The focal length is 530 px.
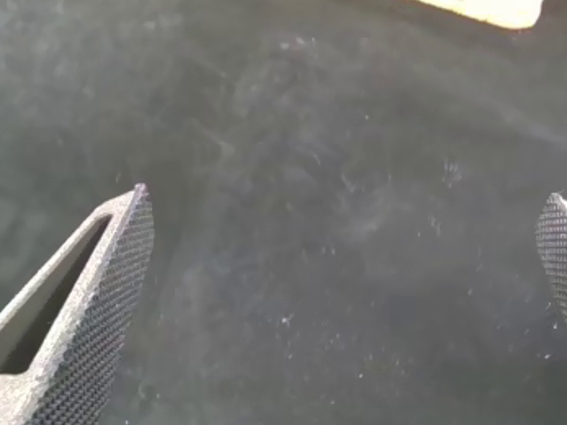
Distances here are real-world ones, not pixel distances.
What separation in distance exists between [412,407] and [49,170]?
0.264 m

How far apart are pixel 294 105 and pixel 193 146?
0.076 metres

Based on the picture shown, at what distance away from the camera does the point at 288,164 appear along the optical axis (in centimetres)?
35.2

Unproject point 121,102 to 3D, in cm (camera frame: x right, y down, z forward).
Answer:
(-10.9, -7.4, 36.8)

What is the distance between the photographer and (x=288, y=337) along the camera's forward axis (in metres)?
0.303

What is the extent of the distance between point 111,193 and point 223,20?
0.159 metres

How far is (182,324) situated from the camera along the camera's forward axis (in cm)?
30.5

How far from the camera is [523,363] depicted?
11.84 inches

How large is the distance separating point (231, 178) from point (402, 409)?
17.4cm

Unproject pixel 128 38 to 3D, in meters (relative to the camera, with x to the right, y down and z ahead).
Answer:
(-0.111, -0.124, 0.390)

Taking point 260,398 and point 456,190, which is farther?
point 456,190

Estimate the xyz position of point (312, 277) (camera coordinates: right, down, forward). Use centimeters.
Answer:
(1.8, 3.9, 31.9)

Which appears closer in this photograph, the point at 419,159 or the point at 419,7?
the point at 419,159

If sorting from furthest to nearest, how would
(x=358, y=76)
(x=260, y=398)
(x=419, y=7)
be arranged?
(x=419, y=7), (x=358, y=76), (x=260, y=398)

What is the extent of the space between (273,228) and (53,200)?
0.138 m

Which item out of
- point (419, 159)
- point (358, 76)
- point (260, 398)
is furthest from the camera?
point (358, 76)

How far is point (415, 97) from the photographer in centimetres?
38.0

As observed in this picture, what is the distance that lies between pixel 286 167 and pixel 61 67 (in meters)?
0.173

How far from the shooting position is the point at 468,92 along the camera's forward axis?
0.384 meters

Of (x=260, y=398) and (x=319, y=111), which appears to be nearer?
(x=260, y=398)

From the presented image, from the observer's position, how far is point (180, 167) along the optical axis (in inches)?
13.68

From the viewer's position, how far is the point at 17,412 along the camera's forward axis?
77 mm

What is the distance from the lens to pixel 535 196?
1.142 ft
